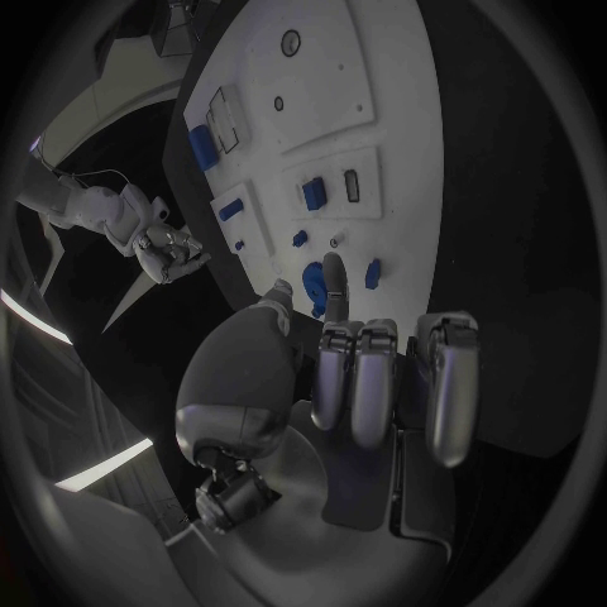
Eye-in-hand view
1. How far off is the point at 359,122 from whoever took this picture?
(a) 62 mm (b) 101 mm
(b) 101 mm
2. Which is further into the scene, the point at 200,208 or the point at 285,253?
(a) the point at 200,208 (b) the point at 285,253
(a) the point at 200,208
3. Find the depth of the point at 281,172.
(a) 177 mm (b) 98 mm
(a) 177 mm
4. how far the point at 285,253 from the point at 426,197
(a) 217 mm (b) 103 mm (c) 23 mm (d) 48 mm
(a) 217 mm
